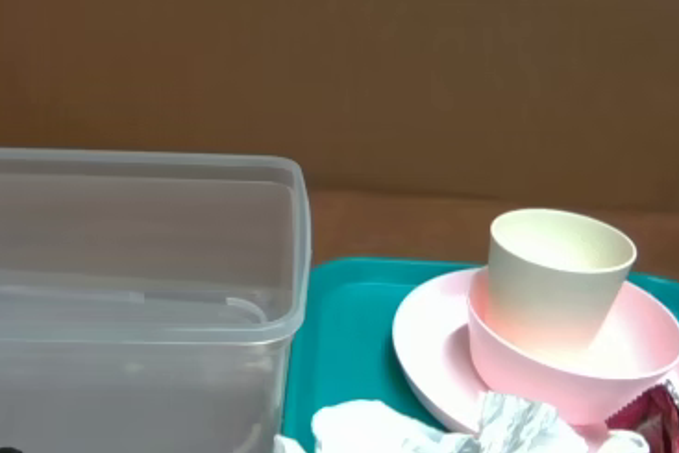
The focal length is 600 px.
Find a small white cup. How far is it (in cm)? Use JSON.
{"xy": [541, 243], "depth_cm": 35.6}
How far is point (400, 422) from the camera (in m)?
0.300
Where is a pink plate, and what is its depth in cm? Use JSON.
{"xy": [430, 339], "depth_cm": 38.7}
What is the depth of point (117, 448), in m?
0.284
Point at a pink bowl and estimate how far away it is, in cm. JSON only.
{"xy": [587, 385], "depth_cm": 29.9}
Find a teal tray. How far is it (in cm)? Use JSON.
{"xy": [345, 368], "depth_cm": 37.0}
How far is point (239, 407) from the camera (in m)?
0.270
